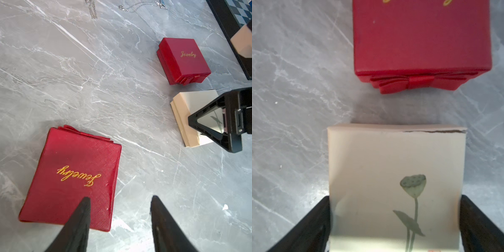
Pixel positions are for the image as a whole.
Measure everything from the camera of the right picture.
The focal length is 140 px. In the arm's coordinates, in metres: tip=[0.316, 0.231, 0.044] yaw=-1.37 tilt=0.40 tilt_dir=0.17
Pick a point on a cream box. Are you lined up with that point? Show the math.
Cream box: at (394, 156)
Spot straight below the gripper: (396, 203)
Gap right in the image ≈ -0.001 m
Gap up in the image ≈ 0.032 m
Image right, in the arm's axes = (cos(yaw), sin(yaw)) = (cos(-1.37), sin(-1.37)) = (0.199, -0.980)
Image up, in the arm's axes = (-sin(yaw), cos(yaw)) = (0.980, 0.199)
Move = gap right * image right + gap up * image up = -0.001 * (0.199, -0.980) + 0.032 * (0.980, 0.199) = (0.031, 0.007) m
Goal = tip + move = (0.316, 0.231) + (0.031, 0.007) = (0.347, 0.238) m
Distance to move = sqrt(0.031^2 + 0.007^2) = 0.032 m
Lined up (within 0.02 m)? 0.032 >= 0.02, so no
